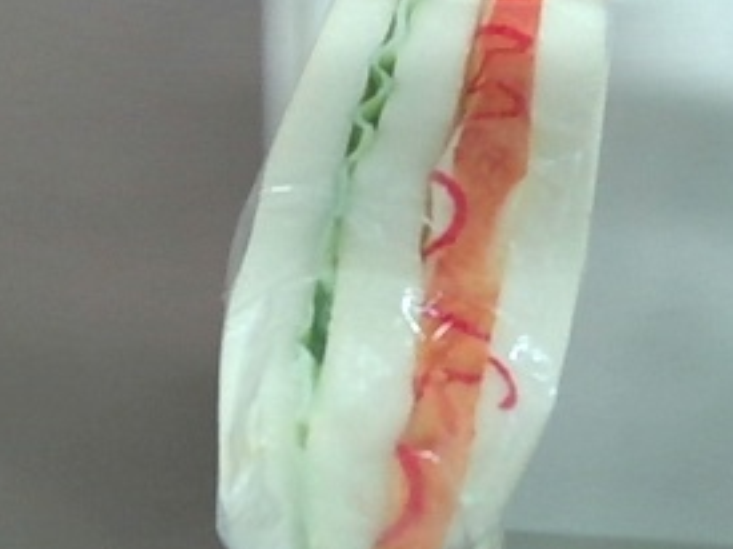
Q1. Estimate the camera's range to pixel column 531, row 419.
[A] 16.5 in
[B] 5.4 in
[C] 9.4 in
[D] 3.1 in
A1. [B]

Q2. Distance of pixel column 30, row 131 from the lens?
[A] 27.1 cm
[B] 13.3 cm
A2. [A]

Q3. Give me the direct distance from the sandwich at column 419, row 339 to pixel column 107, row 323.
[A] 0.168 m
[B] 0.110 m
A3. [A]

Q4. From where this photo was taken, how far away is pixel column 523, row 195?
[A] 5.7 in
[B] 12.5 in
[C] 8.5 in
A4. [A]

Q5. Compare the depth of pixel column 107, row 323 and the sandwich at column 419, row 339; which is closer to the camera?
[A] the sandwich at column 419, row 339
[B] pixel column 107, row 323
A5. [A]

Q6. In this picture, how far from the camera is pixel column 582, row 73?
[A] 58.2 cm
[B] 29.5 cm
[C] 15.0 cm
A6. [C]

